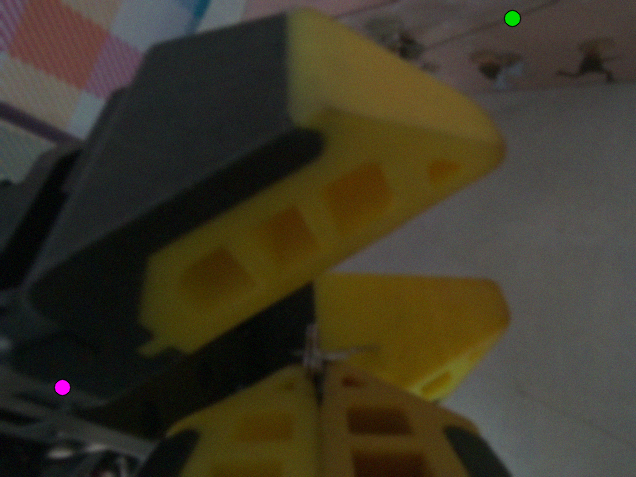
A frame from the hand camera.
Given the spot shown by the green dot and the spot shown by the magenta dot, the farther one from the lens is the spot shown by the green dot.
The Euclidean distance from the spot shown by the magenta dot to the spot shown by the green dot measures 20.3 cm.
